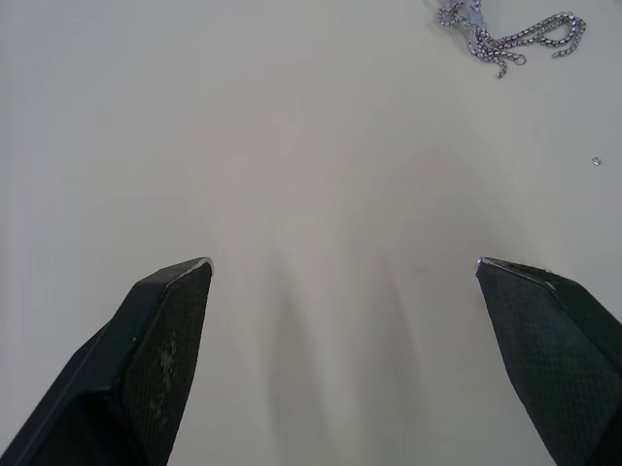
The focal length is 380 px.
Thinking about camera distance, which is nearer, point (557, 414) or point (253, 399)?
point (557, 414)

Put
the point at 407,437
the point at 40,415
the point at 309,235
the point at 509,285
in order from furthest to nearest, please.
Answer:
the point at 309,235 > the point at 407,437 > the point at 509,285 > the point at 40,415

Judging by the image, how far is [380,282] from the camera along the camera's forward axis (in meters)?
0.142

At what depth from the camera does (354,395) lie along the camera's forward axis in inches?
5.16

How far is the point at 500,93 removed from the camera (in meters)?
0.161

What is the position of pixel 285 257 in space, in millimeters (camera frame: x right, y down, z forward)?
(-10, 10, 152)

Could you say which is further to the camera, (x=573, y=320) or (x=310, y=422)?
(x=310, y=422)

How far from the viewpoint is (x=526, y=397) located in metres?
0.077

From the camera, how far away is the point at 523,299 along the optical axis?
78 millimetres

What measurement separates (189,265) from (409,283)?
8.3 centimetres

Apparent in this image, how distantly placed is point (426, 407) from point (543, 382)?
0.197 feet

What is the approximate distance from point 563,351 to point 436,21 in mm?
165

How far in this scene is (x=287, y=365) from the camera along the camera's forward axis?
0.453 feet

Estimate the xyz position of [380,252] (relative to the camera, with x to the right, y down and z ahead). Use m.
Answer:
(0.027, 0.008, 0.146)

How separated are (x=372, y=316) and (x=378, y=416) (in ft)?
0.108

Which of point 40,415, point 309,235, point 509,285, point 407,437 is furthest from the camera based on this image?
point 309,235

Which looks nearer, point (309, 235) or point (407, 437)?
point (407, 437)

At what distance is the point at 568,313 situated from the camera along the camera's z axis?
0.066 m

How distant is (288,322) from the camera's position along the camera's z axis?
0.144m

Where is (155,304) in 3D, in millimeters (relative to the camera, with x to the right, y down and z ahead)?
(-28, 13, 68)

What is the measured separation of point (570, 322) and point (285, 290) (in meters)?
0.100

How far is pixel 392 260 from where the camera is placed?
0.472 ft
